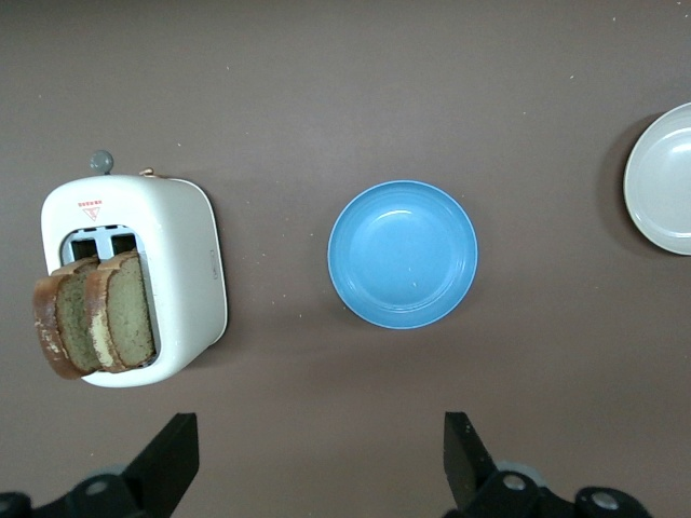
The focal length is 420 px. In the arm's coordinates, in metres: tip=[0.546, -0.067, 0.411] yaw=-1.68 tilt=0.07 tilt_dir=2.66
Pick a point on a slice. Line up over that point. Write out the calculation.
Slice: at (58, 294)
Going straight down, the gripper lands at: (349, 262)
Error right in the image ≈ -0.252 m
Error up in the image ≈ 0.009 m, ignoring height (the point only appears below the landing spot because of the viewpoint)
Image right, in the arm's axes = (cos(yaw), sin(yaw)) = (cos(-1.68), sin(-1.68)) = (-0.109, -0.994)
Image up, in the arm's axes = (-sin(yaw), cos(yaw)) = (0.994, -0.109)
Move = error right · image right + error up · image up = -0.252 · (-0.109, -0.994) + 0.009 · (0.994, -0.109) = (0.036, 0.250) m
Target = tip + move = (0.546, -0.067) + (0.036, 0.250) = (0.582, 0.183) m
Distance to move = √(0.036² + 0.250²) = 0.253 m
Already lined up (within 0.02 m)? 0.253 ≥ 0.02, so no
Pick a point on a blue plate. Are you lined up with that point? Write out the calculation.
Blue plate: at (402, 243)
Going straight down, the gripper lands at: (349, 262)
Error right in the image ≈ 0.072 m
Error up in the image ≈ 0.024 m
Image right, in the arm's axes = (cos(yaw), sin(yaw)) = (cos(-1.68), sin(-1.68)) = (-0.109, -0.994)
Image up, in the arm's axes = (-sin(yaw), cos(yaw)) = (0.994, -0.109)
Move = error right · image right + error up · image up = 0.072 · (-0.109, -0.994) + 0.024 · (0.994, -0.109) = (0.016, -0.074) m
Target = tip + move = (0.546, -0.067) + (0.016, -0.074) = (0.562, -0.141) m
Distance to move = √(0.016² + (-0.074)²) = 0.076 m
Lined up (within 0.02 m)? 0.076 ≥ 0.02, so no
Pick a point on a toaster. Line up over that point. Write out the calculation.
Toaster: at (106, 215)
Going straight down, the gripper lands at: (349, 262)
Error right in the image ≈ -0.239 m
Error up in the image ≈ 0.074 m
Image right, in the arm's axes = (cos(yaw), sin(yaw)) = (cos(-1.68), sin(-1.68)) = (-0.109, -0.994)
Image up, in the arm's axes = (-sin(yaw), cos(yaw)) = (0.994, -0.109)
Move = error right · image right + error up · image up = -0.239 · (-0.109, -0.994) + 0.074 · (0.994, -0.109) = (0.100, 0.230) m
Target = tip + move = (0.546, -0.067) + (0.100, 0.230) = (0.646, 0.163) m
Distance to move = √(0.100² + 0.230²) = 0.251 m
Already lined up (within 0.02 m)? 0.251 ≥ 0.02, so no
